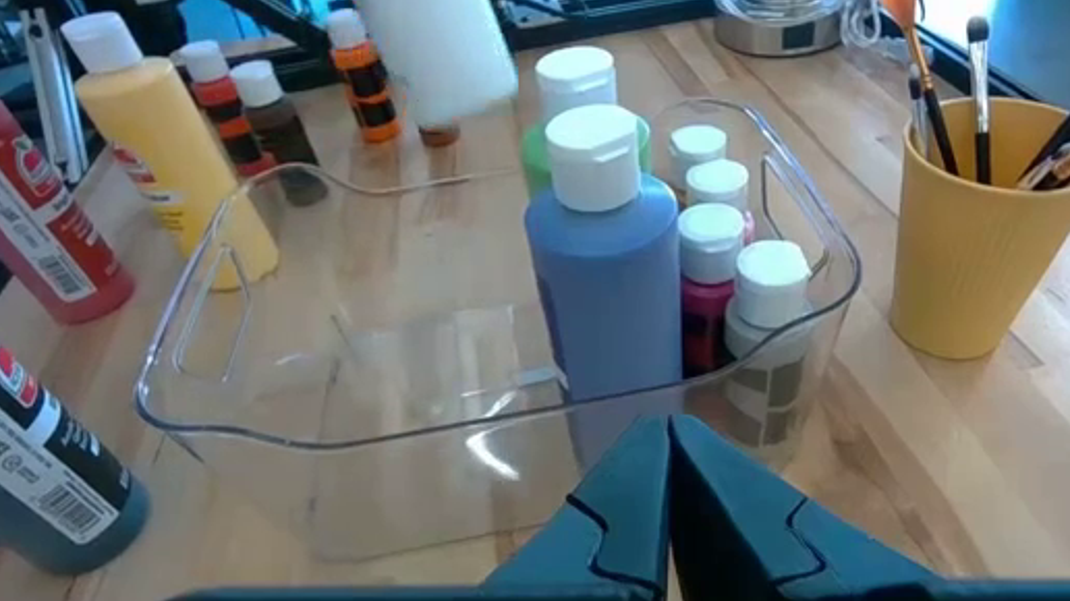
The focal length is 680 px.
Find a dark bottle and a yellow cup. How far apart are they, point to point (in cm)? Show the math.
Dark bottle: pixel (270, 110), depth ≈ 45.8 cm
Yellow cup: pixel (983, 233), depth ≈ 27.6 cm
Difference across the image ≈ 40.2 cm
Depth difference = 45.8 - 27.6 = 18.2 cm
Distance = √(difference across the image² + depth difference²) = √(40.2² + 18.2²) = 44.1 cm
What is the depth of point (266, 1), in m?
0.603
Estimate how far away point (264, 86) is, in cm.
45.0
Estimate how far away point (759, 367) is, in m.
0.234
